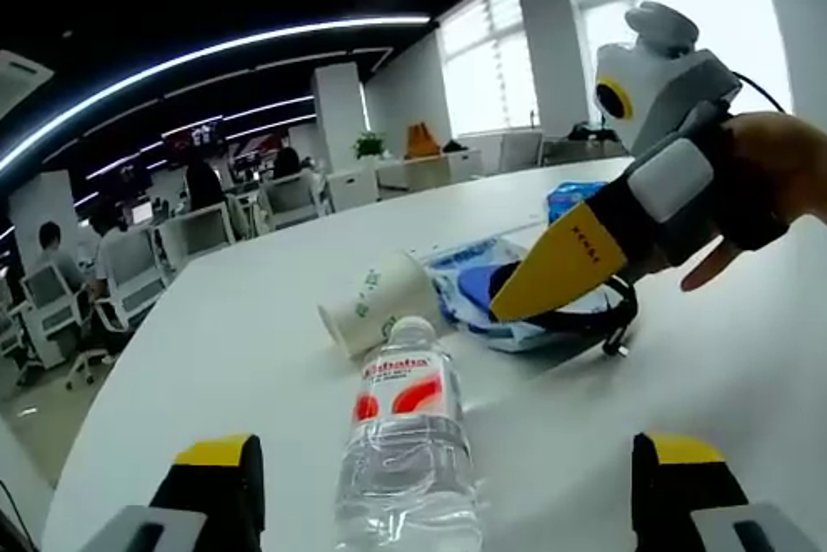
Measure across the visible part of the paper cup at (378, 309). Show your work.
Real size ~ 9.6 cm
Edges: (330, 334), (431, 283)
Size in pixels = sqrt((431 - 330)**2 + (334 - 283)**2) = 113 px
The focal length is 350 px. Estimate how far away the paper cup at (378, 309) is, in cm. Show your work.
Distance = focal length * real size / size in pixels = 350 * 9.6 / 113 = 29.7 cm
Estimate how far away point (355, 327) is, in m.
0.27
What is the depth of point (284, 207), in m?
2.78
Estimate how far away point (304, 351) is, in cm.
30.6
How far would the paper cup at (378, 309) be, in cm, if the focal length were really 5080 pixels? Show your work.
Distance = focal length * real size / size in pixels = 5080 * 9.6 / 113 = 431.6 cm
